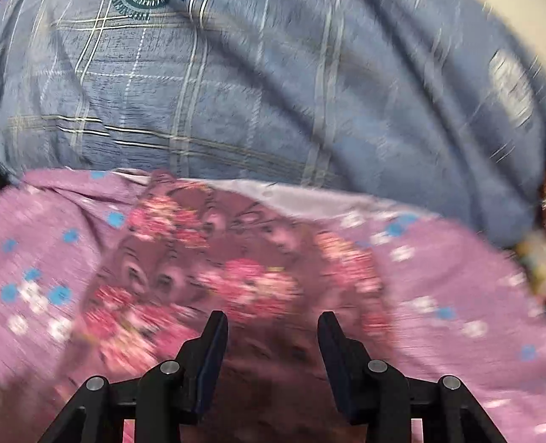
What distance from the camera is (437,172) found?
0.915ft

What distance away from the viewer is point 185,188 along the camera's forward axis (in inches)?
8.95

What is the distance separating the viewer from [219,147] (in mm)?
270

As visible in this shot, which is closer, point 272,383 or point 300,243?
point 272,383

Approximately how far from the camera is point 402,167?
10.94 inches

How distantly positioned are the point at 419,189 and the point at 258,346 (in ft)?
0.88

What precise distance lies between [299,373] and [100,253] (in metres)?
0.20

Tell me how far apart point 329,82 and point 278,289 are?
22.1 centimetres

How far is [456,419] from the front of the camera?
42 mm

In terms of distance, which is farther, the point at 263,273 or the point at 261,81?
the point at 261,81

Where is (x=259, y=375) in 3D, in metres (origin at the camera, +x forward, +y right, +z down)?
(0.120, -0.007, 0.081)

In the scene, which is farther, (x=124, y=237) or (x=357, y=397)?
(x=124, y=237)

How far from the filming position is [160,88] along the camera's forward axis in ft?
0.80

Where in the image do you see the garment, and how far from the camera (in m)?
[222, 273], 0.186 m

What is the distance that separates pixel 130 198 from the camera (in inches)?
9.60

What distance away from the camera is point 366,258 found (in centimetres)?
22.8

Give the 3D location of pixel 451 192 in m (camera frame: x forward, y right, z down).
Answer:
(0.288, 0.238, -0.046)

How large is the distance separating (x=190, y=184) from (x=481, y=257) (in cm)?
38.1
